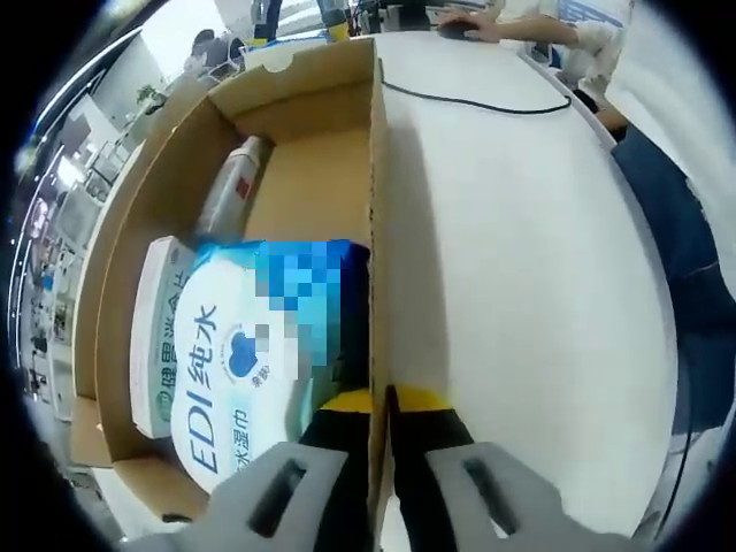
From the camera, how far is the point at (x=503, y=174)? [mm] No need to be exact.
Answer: about 160 mm
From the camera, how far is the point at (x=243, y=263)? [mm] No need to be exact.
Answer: about 95 mm
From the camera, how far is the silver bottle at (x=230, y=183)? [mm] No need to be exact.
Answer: about 153 mm
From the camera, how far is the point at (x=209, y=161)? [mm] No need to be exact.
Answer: about 147 mm
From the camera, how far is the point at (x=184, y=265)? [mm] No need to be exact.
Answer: about 109 mm
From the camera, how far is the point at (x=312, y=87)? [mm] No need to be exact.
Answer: about 142 mm
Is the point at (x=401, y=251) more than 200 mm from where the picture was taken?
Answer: nope
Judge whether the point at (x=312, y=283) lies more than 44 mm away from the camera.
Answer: yep
